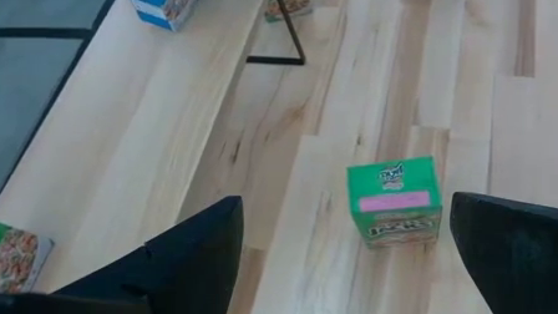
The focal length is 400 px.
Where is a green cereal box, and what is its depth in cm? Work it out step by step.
Pixel: (392, 187)
Edges: (350, 209), (440, 197)
Size in pixels = √((440 - 350)² + (209 - 197)²) = 91 px
True size ≈ 7.1 cm
Distance from the camera = focal length × true size / size in pixels = 400 × 7.1 / 91 = 31.2 cm
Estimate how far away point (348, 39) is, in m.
0.568
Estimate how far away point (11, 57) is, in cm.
207.5
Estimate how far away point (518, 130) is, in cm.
45.0
